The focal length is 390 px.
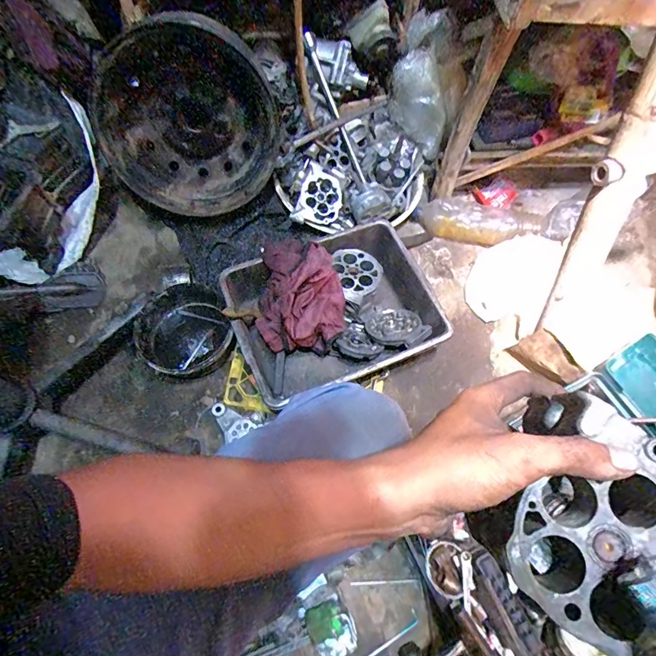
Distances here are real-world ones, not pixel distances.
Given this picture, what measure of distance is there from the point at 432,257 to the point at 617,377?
45.6 cm

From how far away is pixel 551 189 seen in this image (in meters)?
1.07

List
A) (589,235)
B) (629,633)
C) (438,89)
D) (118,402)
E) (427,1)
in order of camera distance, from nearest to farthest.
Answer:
(629,633), (589,235), (118,402), (427,1), (438,89)

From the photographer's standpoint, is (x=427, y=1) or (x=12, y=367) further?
(x=427, y=1)

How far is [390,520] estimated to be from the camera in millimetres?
229

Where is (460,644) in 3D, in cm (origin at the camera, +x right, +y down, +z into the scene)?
(20.4, 48.8, 60.9)

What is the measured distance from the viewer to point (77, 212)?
905 mm

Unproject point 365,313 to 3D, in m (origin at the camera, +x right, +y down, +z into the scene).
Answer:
(0.081, -0.031, 0.852)

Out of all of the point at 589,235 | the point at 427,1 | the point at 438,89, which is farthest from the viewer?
the point at 438,89

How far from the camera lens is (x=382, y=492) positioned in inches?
8.82

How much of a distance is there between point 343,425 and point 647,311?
91.7 centimetres

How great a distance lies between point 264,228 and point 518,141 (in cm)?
63.1

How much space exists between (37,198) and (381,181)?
2.528ft

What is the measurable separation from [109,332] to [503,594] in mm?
834

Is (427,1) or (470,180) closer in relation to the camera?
(427,1)

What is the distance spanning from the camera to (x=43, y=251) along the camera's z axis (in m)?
0.89

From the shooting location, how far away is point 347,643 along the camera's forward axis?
0.64 metres

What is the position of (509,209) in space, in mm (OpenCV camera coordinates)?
(474, -308, 1032)

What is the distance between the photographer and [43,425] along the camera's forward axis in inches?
26.94

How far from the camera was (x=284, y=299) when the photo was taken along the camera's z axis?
716 mm

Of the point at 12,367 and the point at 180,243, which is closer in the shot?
the point at 12,367

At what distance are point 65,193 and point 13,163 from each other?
0.10 meters

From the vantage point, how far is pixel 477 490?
8.37 inches
